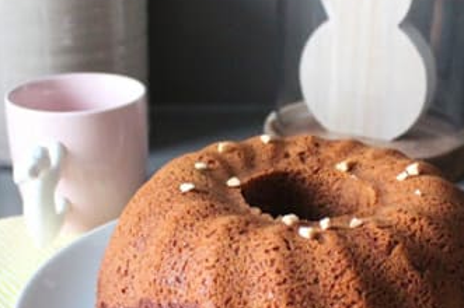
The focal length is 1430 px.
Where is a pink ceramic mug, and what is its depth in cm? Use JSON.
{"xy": [76, 149], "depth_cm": 89.5}
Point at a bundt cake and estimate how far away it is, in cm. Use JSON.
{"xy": [300, 284], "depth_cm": 72.0}
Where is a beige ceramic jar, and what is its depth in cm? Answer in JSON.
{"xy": [37, 6], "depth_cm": 98.3}
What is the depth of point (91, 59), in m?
1.018
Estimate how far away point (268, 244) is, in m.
0.727
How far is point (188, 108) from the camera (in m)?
1.159
